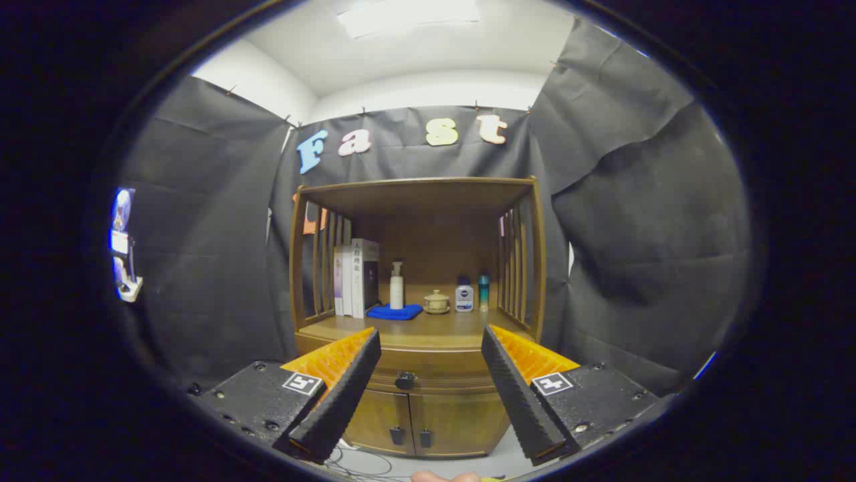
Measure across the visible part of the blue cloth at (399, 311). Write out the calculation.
True span ≈ 15.4 cm
Edge pixels: (368, 311), (419, 312)
Span in the image = √((419 - 368)² + (312 - 311)²) = 51 px
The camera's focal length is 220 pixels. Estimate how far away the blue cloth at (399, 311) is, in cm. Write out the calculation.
Distance = focal length × true span / span in the image = 220 × 15.4 / 51 = 66.4 cm
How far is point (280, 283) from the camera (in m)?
1.079
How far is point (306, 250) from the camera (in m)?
1.078
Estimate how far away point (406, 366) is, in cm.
35.9
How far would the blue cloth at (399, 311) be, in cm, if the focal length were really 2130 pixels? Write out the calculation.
Distance = focal length × true span / span in the image = 2130 × 15.4 / 51 = 643.2 cm
